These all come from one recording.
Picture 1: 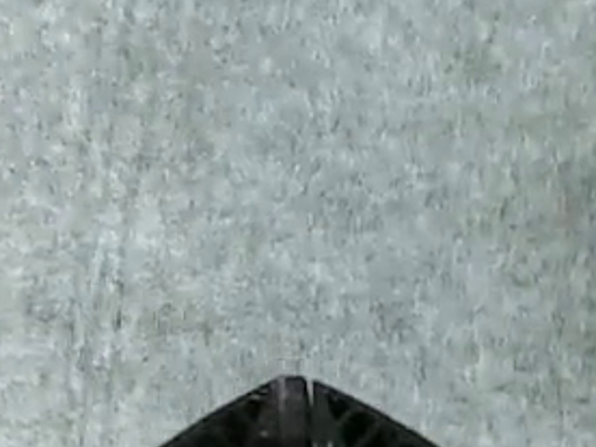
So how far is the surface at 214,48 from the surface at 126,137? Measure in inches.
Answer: roughly 1.3 inches
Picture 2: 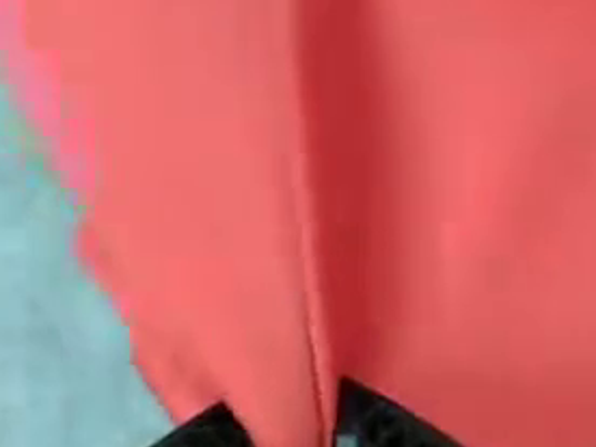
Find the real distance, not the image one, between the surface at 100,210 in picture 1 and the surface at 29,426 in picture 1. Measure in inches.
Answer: roughly 2.3 inches
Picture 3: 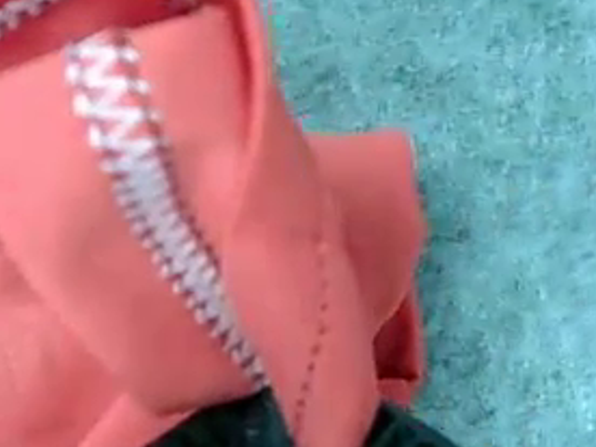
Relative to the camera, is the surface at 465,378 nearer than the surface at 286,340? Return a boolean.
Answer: false
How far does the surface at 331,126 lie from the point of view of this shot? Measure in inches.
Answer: roughly 8.1 inches
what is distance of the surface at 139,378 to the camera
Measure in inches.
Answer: roughly 4.8 inches
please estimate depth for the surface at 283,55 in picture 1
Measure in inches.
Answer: roughly 10.3 inches
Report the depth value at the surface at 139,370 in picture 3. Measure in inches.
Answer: roughly 4.7 inches
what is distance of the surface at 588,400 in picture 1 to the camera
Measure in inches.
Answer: roughly 9.6 inches
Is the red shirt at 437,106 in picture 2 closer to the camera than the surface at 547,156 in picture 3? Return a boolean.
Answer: true
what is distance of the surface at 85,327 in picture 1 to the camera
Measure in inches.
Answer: roughly 10.2 inches
